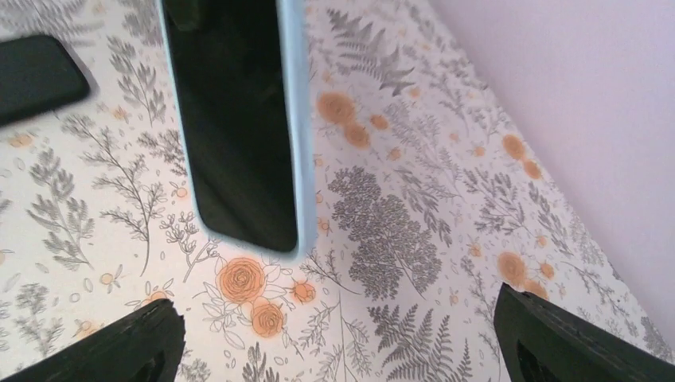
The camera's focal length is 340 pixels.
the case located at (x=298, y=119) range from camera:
0.130 metres.
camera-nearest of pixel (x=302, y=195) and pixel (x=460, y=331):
Pixel (x=302, y=195).
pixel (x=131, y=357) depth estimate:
0.074 metres.
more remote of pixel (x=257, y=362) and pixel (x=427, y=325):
Pixel (x=427, y=325).
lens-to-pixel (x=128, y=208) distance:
0.290 metres.
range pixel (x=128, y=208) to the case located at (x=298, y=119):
0.233 metres.
